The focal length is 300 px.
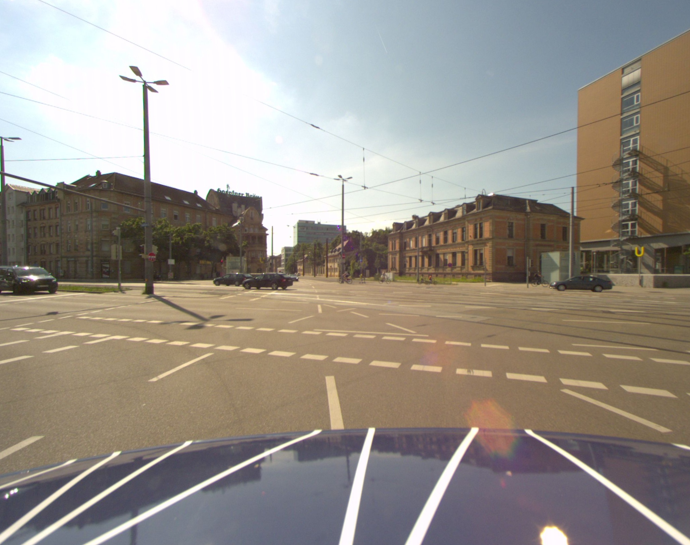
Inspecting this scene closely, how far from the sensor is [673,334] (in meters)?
7.32

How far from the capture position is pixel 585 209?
55874 millimetres

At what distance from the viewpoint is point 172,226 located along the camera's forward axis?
54441 mm

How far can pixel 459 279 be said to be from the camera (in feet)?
146

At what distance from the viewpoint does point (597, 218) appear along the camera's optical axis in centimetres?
5389

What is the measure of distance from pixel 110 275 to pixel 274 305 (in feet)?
182

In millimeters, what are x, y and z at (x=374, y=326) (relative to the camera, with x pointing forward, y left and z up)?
(9474, -989, -1692)

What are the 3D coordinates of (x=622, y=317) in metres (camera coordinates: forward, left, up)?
(10.08, -10.01, -1.64)

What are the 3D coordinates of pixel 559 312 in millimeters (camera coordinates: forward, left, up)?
(11633, -8765, -1631)

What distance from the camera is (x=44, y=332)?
9.72 m

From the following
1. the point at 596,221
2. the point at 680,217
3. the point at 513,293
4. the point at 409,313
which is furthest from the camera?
the point at 596,221

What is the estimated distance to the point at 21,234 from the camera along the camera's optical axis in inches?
2633

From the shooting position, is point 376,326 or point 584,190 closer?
point 376,326

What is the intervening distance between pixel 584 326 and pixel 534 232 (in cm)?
4355

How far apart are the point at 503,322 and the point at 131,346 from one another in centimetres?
1017

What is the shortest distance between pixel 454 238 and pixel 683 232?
112ft

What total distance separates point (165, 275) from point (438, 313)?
5469 centimetres

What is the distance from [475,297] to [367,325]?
11758 mm

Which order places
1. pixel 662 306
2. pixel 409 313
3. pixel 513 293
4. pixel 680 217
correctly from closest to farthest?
pixel 409 313
pixel 662 306
pixel 513 293
pixel 680 217

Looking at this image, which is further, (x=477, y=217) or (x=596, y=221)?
(x=596, y=221)

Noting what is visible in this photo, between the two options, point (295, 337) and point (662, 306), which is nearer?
point (295, 337)

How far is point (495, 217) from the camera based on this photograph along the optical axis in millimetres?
43484

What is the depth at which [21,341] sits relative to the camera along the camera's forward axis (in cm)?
844
